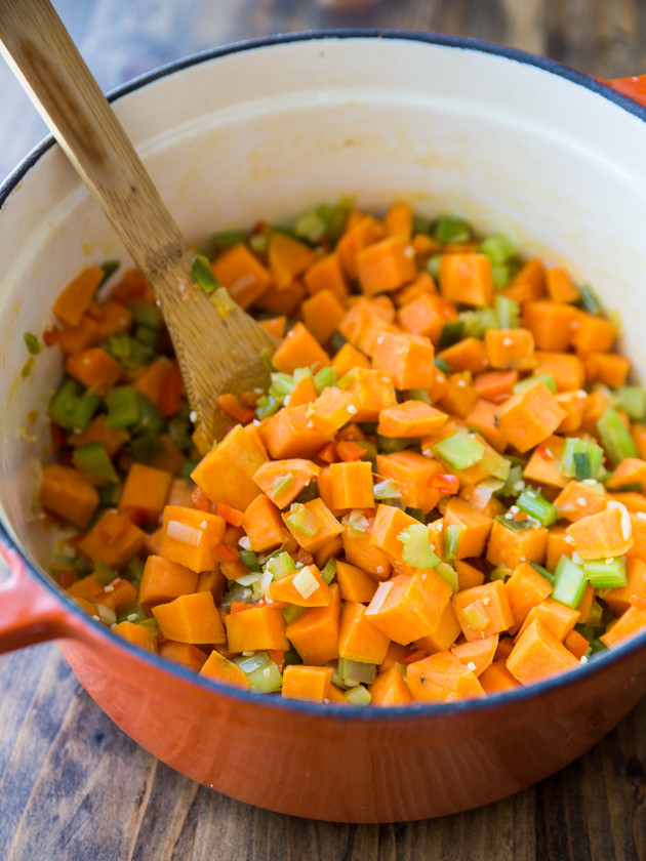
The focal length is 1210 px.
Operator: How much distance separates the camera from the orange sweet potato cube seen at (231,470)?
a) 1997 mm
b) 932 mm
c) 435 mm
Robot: c
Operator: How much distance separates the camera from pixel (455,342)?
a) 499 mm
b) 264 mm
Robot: a
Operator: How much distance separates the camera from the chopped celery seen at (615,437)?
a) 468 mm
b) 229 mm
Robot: a
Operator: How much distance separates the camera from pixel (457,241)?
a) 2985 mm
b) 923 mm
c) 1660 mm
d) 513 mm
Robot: d
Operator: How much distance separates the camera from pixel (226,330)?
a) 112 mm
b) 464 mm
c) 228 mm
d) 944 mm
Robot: b
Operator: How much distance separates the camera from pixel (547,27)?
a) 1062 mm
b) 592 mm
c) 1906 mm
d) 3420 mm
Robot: b
